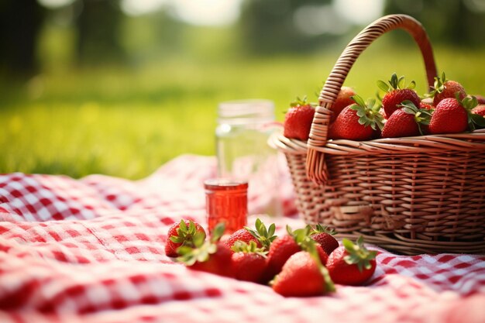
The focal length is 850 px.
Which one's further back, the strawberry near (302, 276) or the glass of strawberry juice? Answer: The glass of strawberry juice
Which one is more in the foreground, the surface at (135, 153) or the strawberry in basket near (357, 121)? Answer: The strawberry in basket near (357, 121)
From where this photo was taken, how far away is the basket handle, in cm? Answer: 70 centimetres
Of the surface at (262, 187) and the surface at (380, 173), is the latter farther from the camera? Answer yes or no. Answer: No
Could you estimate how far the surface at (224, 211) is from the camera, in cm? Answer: 78 centimetres
